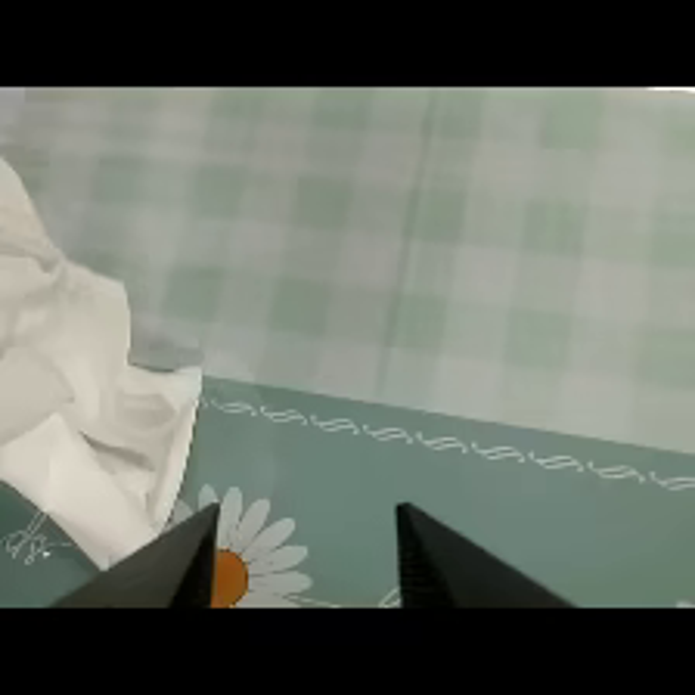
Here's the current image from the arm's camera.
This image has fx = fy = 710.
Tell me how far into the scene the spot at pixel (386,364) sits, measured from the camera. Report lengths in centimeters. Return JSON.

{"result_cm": 47.7}

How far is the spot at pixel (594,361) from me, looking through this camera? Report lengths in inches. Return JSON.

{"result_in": 17.8}

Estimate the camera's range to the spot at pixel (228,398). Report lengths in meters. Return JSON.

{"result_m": 0.494}

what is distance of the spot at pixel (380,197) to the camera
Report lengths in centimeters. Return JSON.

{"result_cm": 50.1}

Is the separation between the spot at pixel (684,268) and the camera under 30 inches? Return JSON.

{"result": true}

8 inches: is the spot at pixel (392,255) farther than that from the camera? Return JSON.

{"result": true}

